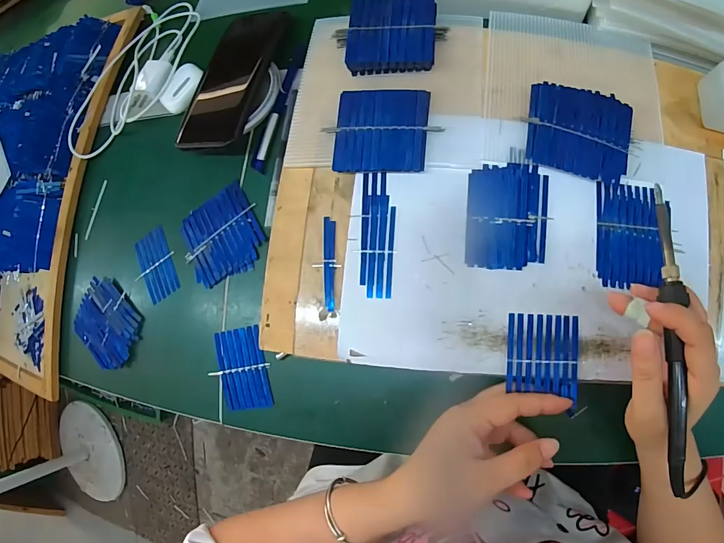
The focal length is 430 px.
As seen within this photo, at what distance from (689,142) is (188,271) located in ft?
1.550

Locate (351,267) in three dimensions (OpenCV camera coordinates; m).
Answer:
(-0.008, -0.003, 0.328)

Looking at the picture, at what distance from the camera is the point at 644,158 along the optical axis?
0.282 m

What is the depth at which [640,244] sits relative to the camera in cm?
28.0

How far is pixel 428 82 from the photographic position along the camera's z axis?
1.078 feet

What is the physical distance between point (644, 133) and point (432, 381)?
0.883 feet

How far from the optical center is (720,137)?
0.277 meters

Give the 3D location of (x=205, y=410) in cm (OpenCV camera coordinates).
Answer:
(-15.2, 12.6, 37.4)

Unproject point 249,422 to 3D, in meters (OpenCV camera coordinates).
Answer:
(-0.105, 0.131, 0.362)

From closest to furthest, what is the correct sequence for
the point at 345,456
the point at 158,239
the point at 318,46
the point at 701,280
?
the point at 701,280
the point at 318,46
the point at 158,239
the point at 345,456

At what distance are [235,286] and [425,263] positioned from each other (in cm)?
17.5

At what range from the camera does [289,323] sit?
1.101ft

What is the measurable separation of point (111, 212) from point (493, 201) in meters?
0.398

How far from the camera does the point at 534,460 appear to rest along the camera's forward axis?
9.49 inches

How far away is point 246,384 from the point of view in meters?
0.366

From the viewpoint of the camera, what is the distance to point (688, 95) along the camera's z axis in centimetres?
28.6

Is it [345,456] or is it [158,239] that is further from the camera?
[345,456]

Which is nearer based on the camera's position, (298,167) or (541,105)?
(541,105)

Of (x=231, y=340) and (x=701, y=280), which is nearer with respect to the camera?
(x=701, y=280)

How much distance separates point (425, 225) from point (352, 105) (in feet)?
0.382

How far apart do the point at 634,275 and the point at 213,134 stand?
0.377 meters

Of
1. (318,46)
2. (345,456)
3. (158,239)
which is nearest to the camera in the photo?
(318,46)

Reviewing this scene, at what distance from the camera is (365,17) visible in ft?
1.066
